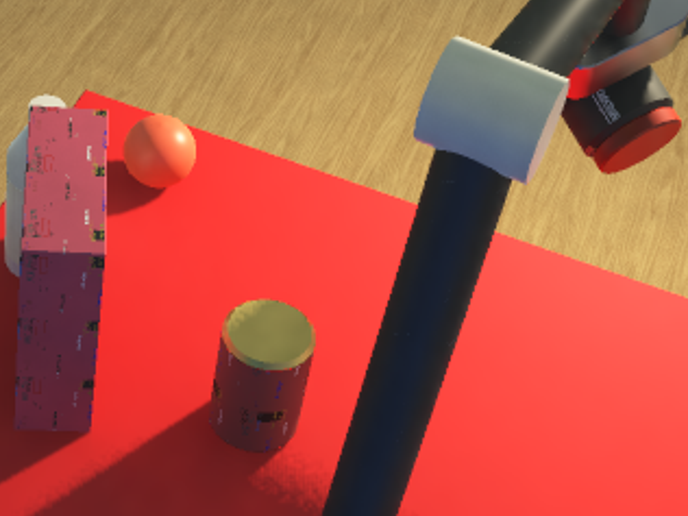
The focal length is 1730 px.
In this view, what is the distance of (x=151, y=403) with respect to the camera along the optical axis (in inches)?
55.84

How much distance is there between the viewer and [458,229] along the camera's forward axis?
88.8cm

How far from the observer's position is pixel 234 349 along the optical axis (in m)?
1.329

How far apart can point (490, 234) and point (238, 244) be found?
684mm

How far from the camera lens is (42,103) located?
4.572 feet

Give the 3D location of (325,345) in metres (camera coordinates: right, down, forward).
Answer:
(-0.016, 0.075, 1.494)

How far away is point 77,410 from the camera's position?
53.80 inches

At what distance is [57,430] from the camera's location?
1382 mm

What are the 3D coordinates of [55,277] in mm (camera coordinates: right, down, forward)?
(-210, 14, 1256)

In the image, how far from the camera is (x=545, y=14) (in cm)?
93.2

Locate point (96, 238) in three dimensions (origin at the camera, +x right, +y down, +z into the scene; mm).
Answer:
(-179, -14, 1253)

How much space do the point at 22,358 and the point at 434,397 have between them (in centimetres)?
46.2

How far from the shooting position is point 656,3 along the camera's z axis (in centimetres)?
129.7

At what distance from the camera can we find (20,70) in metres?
2.738
